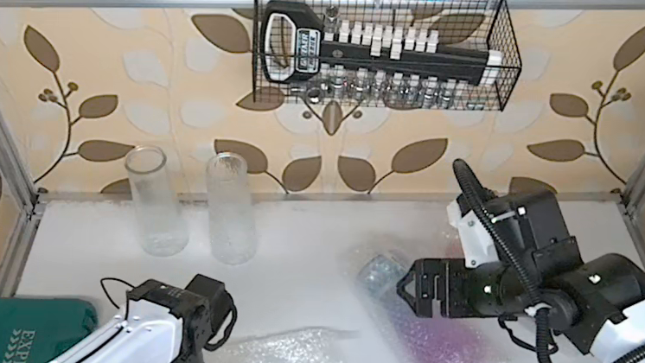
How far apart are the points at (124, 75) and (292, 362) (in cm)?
55.1
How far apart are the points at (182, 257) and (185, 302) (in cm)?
50.3
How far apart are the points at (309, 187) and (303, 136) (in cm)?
13.2
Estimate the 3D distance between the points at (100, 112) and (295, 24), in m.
0.450
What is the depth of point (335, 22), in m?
0.822
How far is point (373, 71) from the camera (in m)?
0.879
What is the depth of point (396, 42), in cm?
83.9
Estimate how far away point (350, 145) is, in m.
1.176
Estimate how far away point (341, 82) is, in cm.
89.9
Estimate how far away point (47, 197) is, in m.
1.262
